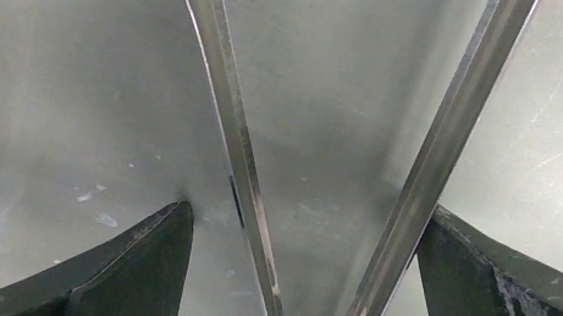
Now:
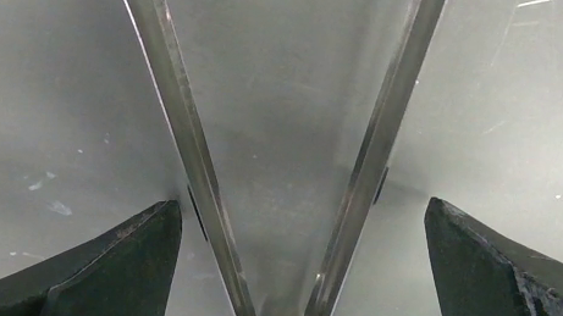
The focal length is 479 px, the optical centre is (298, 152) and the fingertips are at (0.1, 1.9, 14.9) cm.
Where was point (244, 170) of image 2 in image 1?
[291, 192]
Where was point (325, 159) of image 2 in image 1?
[373, 184]
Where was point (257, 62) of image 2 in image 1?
[313, 86]
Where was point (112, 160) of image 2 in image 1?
[161, 175]
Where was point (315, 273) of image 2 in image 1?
[351, 296]
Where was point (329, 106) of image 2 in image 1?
[381, 132]
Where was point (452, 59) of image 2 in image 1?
[511, 91]
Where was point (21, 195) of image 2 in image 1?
[70, 206]
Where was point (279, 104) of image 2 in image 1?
[332, 127]
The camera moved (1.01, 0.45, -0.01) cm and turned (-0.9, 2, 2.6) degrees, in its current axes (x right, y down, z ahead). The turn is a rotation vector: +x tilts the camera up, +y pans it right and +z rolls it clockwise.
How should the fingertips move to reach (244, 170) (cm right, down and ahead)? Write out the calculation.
In image 1: (291, 192)
Lens distortion: small
Without the rotation = (291, 192) rotated by (0.9, -2, -2.6) degrees = (276, 185)
Disparity in x = 276 − 244 = 32 px
Pixels from centre = 276 − 298 = -22 px
Depth = (focal length × move right − pixels from centre × move ahead) ÷ disparity = (479 × 1.01 − (-22) × (-0.01)) ÷ 32 = (483.79 − 0.22) ÷ 32 = 483.57 ÷ 32 = 15.1 cm
Right of the camera = (x − centre x) × depth ÷ focal length = (244 − 298) × 15.1 ÷ 479 = -1.7 cm
Down from the camera = (y − centre y) × depth ÷ focal length = (170 − 152) × 15.1 ÷ 479 = 0.6 cm
Offset = (right, down, depth) − fingertips = (-1.7, 0.6, 15.1) − (0.1, 1.9, 14.9) = (-1.8, -1.3, 0.2) cm
Between the fingers? maybe
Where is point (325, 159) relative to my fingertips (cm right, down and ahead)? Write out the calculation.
In image 1: (373, 184)
Lens distortion: small
Without the rotation = (373, 184) rotated by (0.9, -2, -2.6) degrees = (357, 173)
Disparity in x = 357 − 325 = 32 px
Pixels from centre = 357 − 298 = 59 px
Depth = (focal length × move right − pixels from centre × move ahead) ÷ disparity = (479 × 1.01 − 59 × (-0.01)) ÷ 32 = (483.79 − (-0.59)) ÷ 32 = 484.38 ÷ 32 = 15.1 cm
Right of the camera = (x − centre x) × depth ÷ focal length = (325 − 298) × 15.1 ÷ 479 = 0.9 cm
Down from the camera = (y − centre y) × depth ÷ focal length = (159 − 152) × 15.1 ÷ 479 = 0.2 cm
Offset = (right, down, depth) − fingertips = (0.9, 0.2, 15.1) − (0.1, 1.9, 14.9) = (0.8, -1.7, 0.2) cm
Between the fingers? maybe
